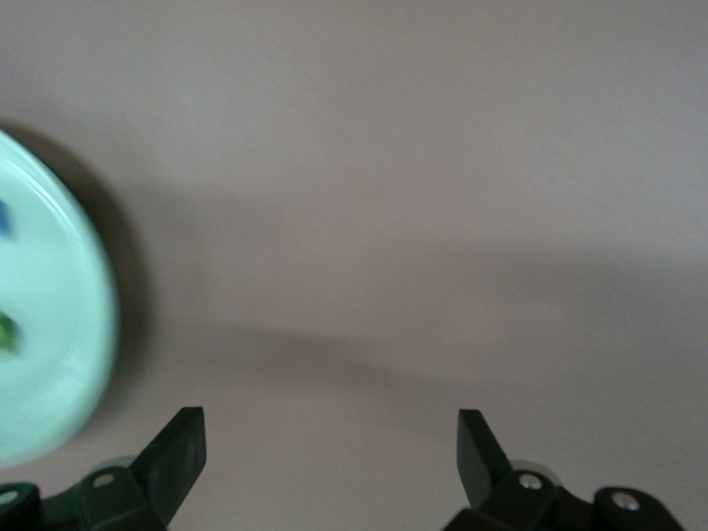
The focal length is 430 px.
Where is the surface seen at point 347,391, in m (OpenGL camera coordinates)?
(-0.004, -0.072, -0.244)

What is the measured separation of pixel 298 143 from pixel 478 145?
91 millimetres

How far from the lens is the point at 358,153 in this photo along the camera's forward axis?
0.220 m

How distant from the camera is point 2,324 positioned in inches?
9.73

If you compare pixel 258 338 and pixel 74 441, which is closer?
pixel 258 338

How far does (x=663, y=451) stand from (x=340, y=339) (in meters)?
0.189

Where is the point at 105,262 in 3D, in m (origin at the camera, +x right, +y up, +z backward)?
(-0.126, 0.002, -0.218)

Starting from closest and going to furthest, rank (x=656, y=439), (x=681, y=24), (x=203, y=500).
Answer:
(x=681, y=24), (x=656, y=439), (x=203, y=500)

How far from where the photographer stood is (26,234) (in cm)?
24.1

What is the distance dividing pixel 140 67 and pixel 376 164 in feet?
0.434

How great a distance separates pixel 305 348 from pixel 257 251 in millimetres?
60

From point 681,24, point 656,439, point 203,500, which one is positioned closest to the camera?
point 681,24

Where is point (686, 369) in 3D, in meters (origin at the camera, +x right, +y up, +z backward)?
(0.176, -0.055, -0.223)

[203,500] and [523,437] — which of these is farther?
[203,500]

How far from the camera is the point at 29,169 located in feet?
0.696

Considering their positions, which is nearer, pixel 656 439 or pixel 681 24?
pixel 681 24

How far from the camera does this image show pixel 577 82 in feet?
0.670

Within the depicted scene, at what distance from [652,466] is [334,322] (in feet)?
0.639

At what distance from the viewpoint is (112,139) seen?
0.230 metres

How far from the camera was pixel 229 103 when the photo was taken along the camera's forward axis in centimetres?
22.1

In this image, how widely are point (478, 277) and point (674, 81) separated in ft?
0.422

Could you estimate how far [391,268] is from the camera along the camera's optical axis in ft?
0.750

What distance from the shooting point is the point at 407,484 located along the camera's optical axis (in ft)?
0.823
